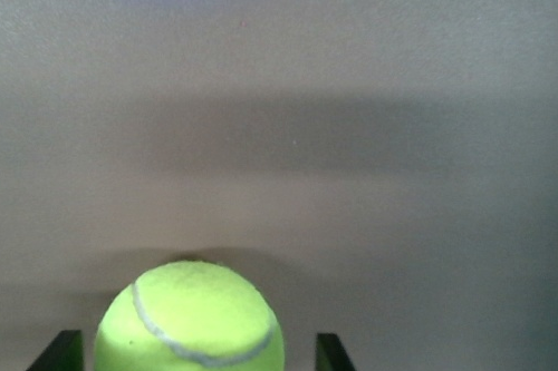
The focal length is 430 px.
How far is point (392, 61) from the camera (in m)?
0.16
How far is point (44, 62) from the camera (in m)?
0.15
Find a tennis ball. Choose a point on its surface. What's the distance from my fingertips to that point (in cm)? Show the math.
Where the fingertips would meet: at (203, 345), depth ≈ 16.4 cm
Tennis ball: at (190, 340), depth ≈ 12.7 cm
Forward = object depth − fingertip depth = 12.7 − 16.4 = -3.7 cm
Right of the fingertips ≈ -0.1 cm
Down from the fingertips ≈ -1.5 cm
Straight-line distance = √(forward² + right² + down²) = √((-3.7)² + (-0.1)² + (-1.5)²) = 4.0 cm
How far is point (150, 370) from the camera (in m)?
0.13
